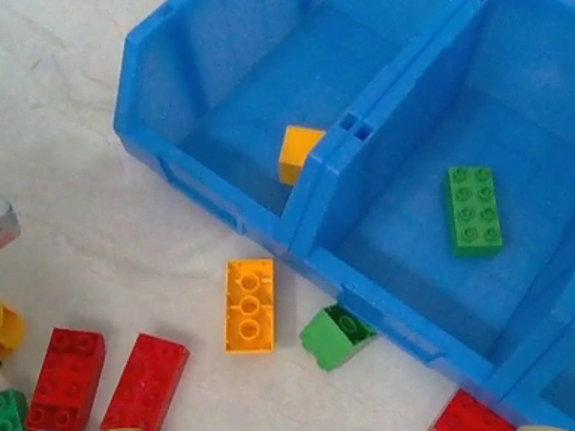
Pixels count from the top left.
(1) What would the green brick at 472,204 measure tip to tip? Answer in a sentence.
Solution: The real-world length of the green brick at 472,204 comes to approximately 66 millimetres.
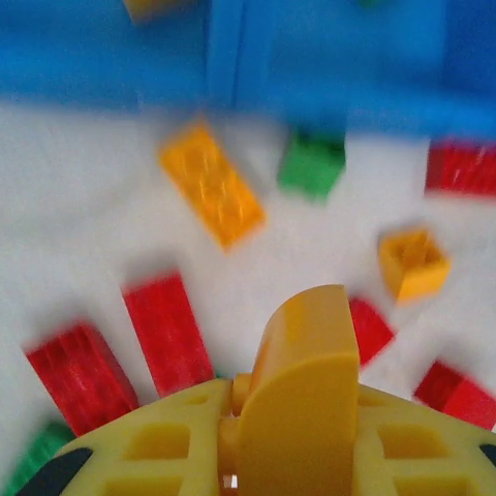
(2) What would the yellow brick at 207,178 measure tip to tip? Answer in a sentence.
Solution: The real-world length of the yellow brick at 207,178 comes to approximately 62 millimetres.
